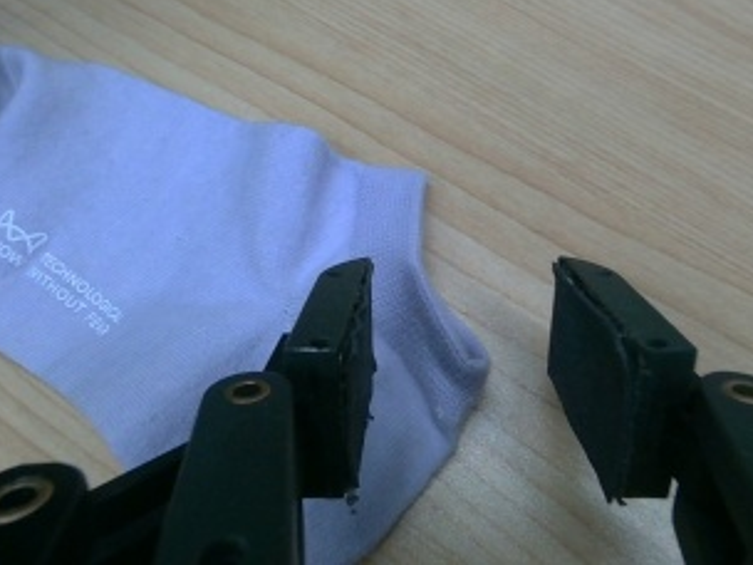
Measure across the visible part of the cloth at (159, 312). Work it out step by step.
Actual size ≈ 8.2 cm
Edge pixels: (99, 430), (257, 124)
Size in pixels = √((257 - 99)² + (430 - 124)²) = 344 px
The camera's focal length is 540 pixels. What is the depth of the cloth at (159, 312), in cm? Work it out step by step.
Depth = focal length × actual size / size in pixels = 540 × 8.2 / 344 = 12.9 cm
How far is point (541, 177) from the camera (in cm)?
14.0
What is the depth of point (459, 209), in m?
0.137
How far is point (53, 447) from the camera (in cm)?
11.6
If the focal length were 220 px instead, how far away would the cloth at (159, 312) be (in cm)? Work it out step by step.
Depth = focal length × actual size / size in pixels = 220 × 8.2 / 344 = 5.2 cm
